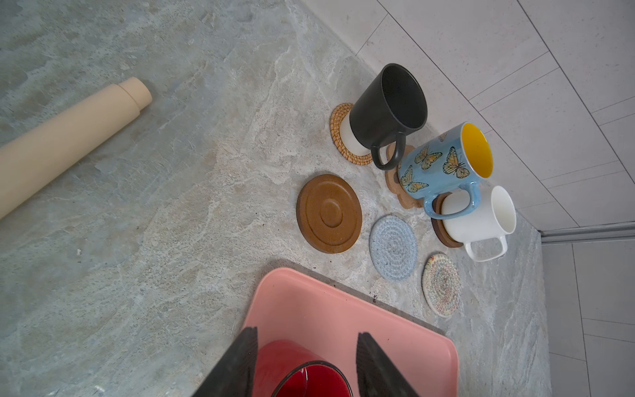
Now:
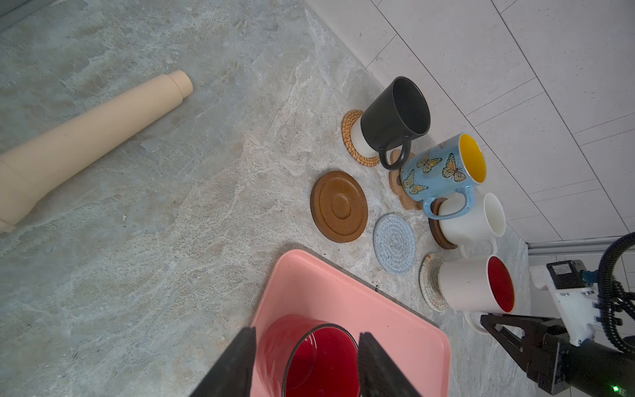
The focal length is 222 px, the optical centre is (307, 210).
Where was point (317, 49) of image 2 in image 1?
[299, 38]
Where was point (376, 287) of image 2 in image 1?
[374, 298]
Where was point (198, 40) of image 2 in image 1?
[158, 39]
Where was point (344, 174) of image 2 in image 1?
[334, 177]
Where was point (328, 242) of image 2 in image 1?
[318, 254]
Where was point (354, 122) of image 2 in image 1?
[343, 117]
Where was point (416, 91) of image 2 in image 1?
[410, 79]
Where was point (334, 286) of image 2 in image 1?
[327, 303]
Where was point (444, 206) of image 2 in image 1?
[448, 203]
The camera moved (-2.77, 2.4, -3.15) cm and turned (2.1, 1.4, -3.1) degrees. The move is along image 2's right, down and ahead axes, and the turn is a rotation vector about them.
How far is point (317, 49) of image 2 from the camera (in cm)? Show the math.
Same point in image 1: (299, 38)
Lens distortion: small, but non-square pixels can throw off triangulation
Depth by eye: about 42.0 cm
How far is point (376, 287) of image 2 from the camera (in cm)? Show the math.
Same point in image 1: (374, 298)
Lens distortion: small
With the camera's turn undone = (374, 298) rotated by (-2.1, -1.4, 3.1) degrees = (364, 310)
Shift in y = 310 - 287 = 23 px
Pixels from centre = 310 - 210 = 100 px
Depth = (focal length * move down - pixels from centre * move ahead) / shift = (222 * 2.4 - 100 * (-3.15)) / 23 = (532.8 - (-315)) / 23 = 847.8 / 23 = 36.9 cm
